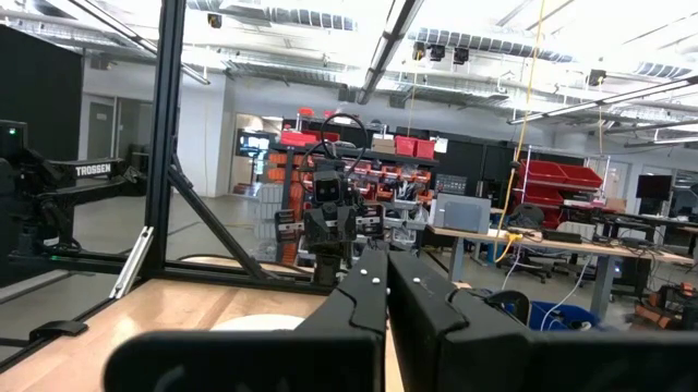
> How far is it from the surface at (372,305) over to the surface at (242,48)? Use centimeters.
The Euclidean distance from the surface at (372,305) to the surface at (242,48) measures 488 centimeters.
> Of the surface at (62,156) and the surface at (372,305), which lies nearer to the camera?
For the surface at (62,156) versus the surface at (372,305), closer to the camera is the surface at (372,305).
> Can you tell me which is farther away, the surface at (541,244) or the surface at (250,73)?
As for the surface at (541,244) and the surface at (250,73), the farther away is the surface at (250,73).
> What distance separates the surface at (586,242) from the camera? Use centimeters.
Seen from the camera, the surface at (586,242) lies at a depth of 256 centimeters.
